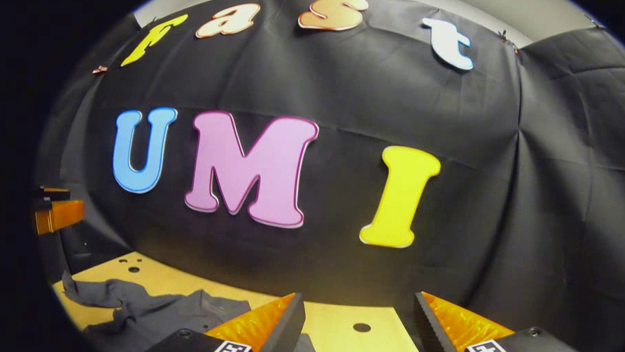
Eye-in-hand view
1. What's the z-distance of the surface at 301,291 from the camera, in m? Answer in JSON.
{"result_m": 0.606}
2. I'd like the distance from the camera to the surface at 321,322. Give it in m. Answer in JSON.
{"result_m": 0.506}
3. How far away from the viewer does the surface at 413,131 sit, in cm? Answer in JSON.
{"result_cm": 51.9}
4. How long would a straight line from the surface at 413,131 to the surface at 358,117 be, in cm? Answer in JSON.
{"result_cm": 14.7}
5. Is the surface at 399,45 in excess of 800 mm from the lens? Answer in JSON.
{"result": false}
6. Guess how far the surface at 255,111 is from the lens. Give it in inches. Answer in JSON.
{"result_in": 20.8}
